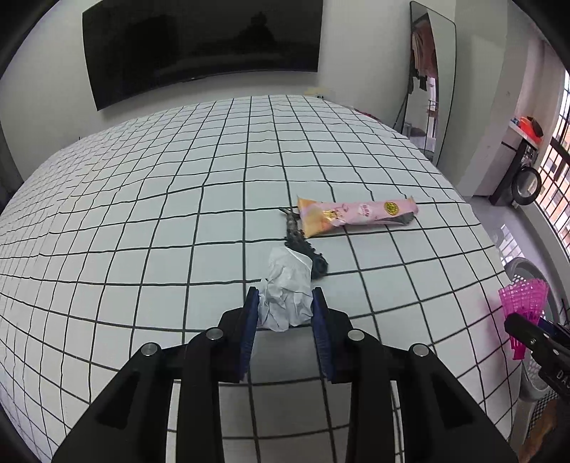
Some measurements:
Query: What's the distance from my viewpoint to the point at (135, 280)? Report lengths in meters. Round it. Tell me briefly.
Result: Roughly 0.16 metres from the viewpoint.
Query: Find the depth of the point at (465, 169). Report lengths in meters. Round it. Tell me briefly.
Result: About 1.13 metres.
Query: Which is at a greater distance from the camera, the point at (160, 89) or the point at (275, 282)? Tell me briefly.
Result: the point at (160, 89)
Query: What distance is the point at (215, 278) from the camera at? Report lengths in meters. Round it. Tell me briefly.
Result: Looks like 0.16 metres.
Query: Depth to the point at (133, 274), please. Report lengths in meters. Round it. Answer in a sentence.
Result: I'd say 0.16 metres.
